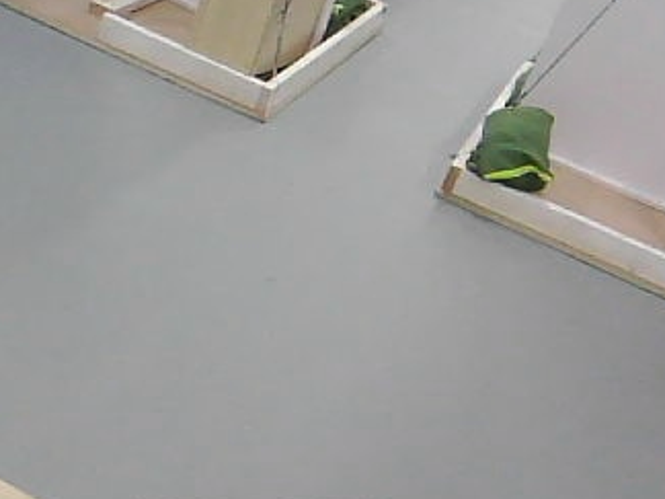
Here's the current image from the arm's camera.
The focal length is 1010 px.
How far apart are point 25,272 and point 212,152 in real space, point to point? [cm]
About 77.3 centimeters
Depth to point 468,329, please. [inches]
About 86.8 inches
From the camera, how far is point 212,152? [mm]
About 2525 millimeters
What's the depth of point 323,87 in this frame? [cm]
About 312.7 centimeters
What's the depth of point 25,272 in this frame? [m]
About 1.858 meters
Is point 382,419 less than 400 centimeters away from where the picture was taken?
Yes
